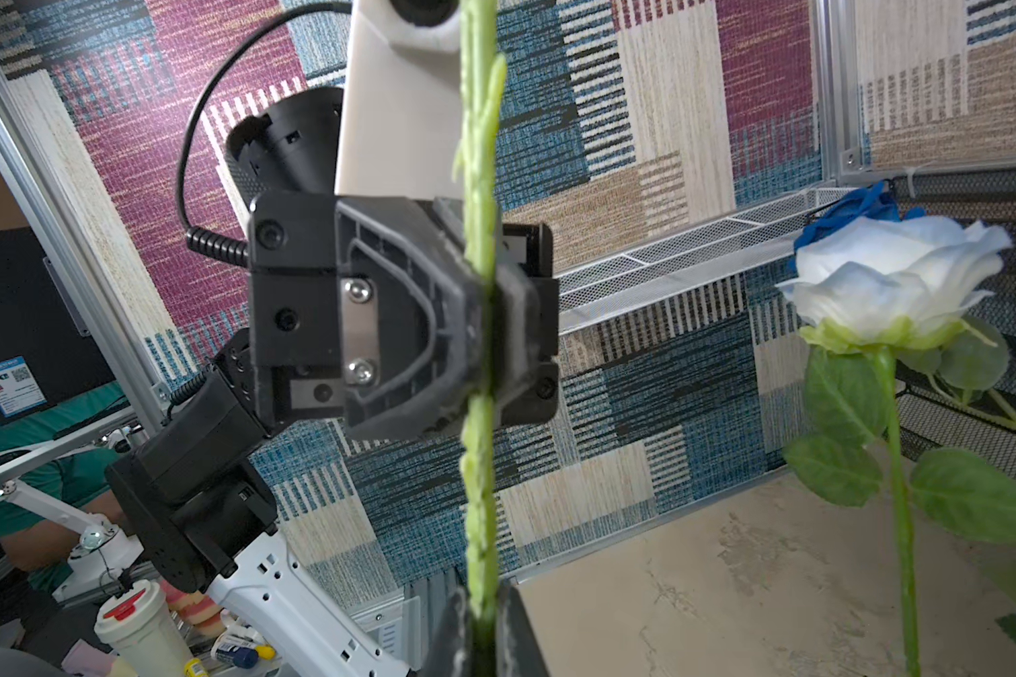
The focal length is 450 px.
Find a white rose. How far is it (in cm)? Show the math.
Location: (887, 278)
Opposite edges: (892, 222), (897, 347)
Apparent span = √((897 - 892)² + (347 - 222)²) = 125 px
True span ≈ 5.2 cm
Distance from the camera = focal length · true span / apparent span = 450 · 5.2 / 125 = 18.7 cm
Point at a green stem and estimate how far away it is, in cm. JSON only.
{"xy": [883, 360], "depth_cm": 21.3}
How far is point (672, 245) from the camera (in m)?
0.66
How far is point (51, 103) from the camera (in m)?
0.53
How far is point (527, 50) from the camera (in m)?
0.58
